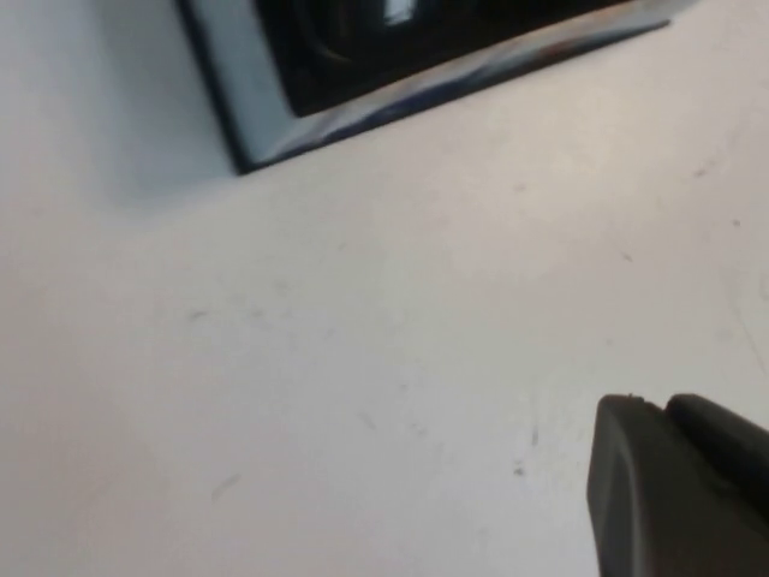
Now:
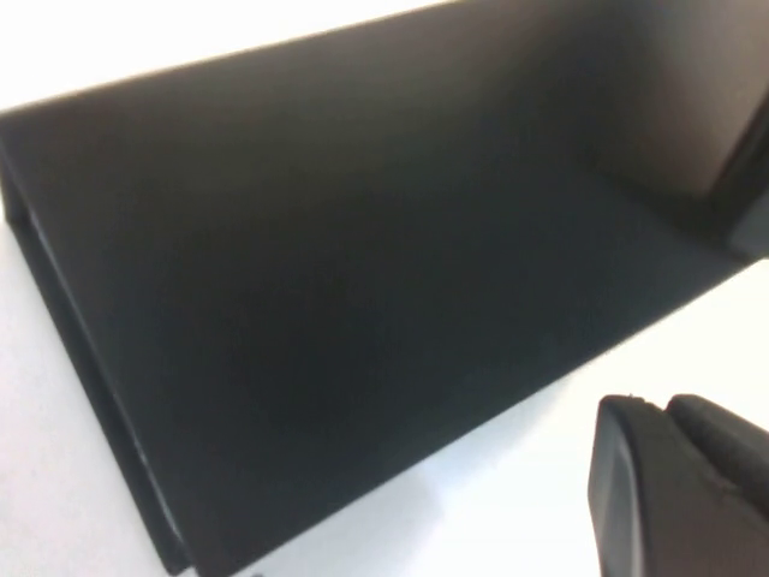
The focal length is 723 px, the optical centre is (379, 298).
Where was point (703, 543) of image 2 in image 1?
on the gripper
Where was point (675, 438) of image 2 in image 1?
on the gripper
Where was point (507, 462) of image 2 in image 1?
[455, 127]
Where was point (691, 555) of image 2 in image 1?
on the gripper
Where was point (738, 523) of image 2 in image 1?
on the gripper
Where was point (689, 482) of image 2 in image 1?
on the gripper
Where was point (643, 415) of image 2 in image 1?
on the gripper
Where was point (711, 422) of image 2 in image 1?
on the gripper
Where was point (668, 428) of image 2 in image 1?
on the gripper
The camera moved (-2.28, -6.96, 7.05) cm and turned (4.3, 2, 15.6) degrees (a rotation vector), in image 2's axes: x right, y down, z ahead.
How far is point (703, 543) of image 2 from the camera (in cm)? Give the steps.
Same point in image 1: it moves with the camera, so can't triangulate
Depth by eye ≈ 5.9 cm
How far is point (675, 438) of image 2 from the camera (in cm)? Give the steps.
Same point in image 1: it moves with the camera, so can't triangulate
Depth by eye ≈ 9.1 cm
